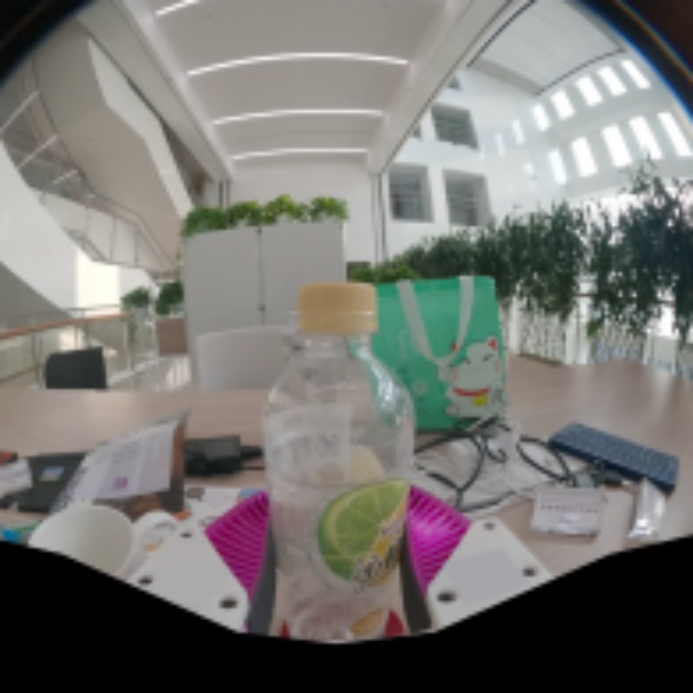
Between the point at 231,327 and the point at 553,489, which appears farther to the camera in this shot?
the point at 231,327

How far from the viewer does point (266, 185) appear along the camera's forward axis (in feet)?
22.454

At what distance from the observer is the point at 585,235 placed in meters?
1.971

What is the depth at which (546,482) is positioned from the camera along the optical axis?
0.291 meters

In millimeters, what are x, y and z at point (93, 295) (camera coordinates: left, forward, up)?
(3686, 3336, 818)

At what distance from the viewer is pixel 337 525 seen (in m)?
0.093

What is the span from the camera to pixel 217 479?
0.363 metres

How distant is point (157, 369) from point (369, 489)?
400.9 cm

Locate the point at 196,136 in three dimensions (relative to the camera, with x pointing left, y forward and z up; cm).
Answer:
(327.5, 504.8, 477.6)

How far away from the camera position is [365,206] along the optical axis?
7033mm

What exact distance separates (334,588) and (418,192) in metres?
7.698

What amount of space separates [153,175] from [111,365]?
12.831 ft

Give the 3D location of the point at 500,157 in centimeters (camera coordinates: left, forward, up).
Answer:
(-338.7, 516.9, 418.4)

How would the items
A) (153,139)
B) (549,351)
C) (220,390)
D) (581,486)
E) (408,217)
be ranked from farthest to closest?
(408,217), (153,139), (549,351), (220,390), (581,486)

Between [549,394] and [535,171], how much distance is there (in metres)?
6.079

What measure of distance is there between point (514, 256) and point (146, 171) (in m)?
6.389

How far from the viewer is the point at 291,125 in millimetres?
5688

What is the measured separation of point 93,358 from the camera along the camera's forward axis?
113.3 cm

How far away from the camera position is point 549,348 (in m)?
2.626

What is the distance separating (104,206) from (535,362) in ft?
21.101

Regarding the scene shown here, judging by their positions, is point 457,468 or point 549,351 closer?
point 457,468

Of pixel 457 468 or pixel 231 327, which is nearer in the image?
pixel 457 468

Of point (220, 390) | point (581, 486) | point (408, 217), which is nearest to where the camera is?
point (581, 486)
